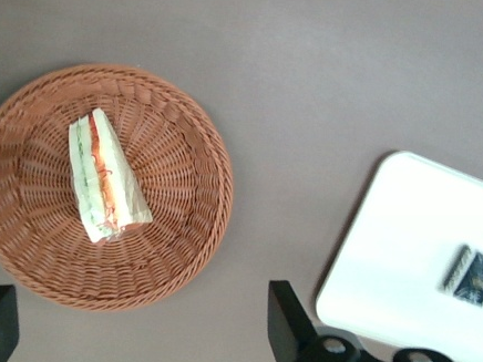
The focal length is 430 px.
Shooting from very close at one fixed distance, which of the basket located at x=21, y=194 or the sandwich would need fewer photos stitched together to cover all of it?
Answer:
The sandwich
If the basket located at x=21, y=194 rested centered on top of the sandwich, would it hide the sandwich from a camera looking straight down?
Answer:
Yes
